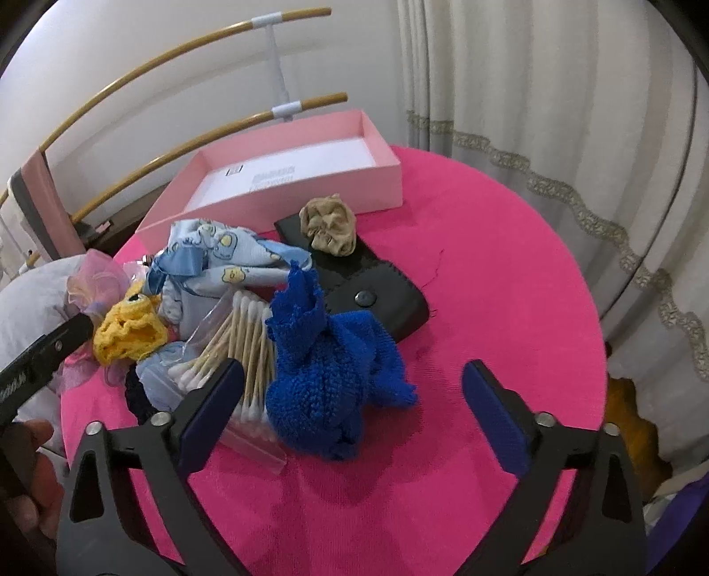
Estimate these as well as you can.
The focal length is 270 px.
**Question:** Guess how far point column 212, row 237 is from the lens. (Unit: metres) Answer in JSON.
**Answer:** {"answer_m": 0.165}

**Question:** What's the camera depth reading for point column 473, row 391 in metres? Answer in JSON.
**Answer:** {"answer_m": 0.097}

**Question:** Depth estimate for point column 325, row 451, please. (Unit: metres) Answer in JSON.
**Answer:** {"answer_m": 0.113}

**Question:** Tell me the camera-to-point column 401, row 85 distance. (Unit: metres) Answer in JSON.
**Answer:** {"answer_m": 1.334}

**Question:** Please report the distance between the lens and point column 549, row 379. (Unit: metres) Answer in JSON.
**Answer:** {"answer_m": 0.132}

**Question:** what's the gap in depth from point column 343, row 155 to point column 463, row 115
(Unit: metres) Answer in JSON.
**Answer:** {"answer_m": 0.598}

